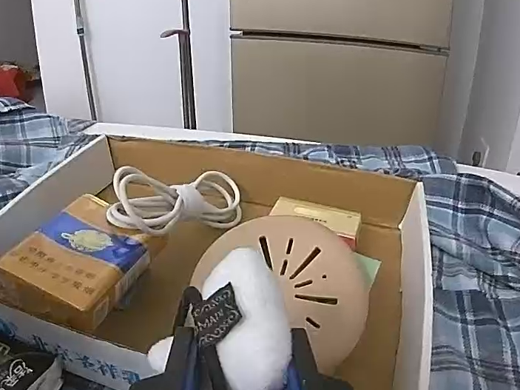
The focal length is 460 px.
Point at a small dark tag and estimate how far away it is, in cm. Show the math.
Pixel: (217, 316)
Endpoints: (197, 332), (236, 302)
Size in the image = sqrt((236 - 197)^2 + (332 - 302)^2) = 49 px
Real size ≈ 1.3 cm
Distance = focal length * real size / size in the image = 460 * 1.3 / 49 = 12.2 cm
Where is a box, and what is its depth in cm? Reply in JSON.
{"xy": [385, 369], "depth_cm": 21.1}
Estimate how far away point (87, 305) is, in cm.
18.1
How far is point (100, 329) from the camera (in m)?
0.23
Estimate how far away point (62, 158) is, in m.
0.40
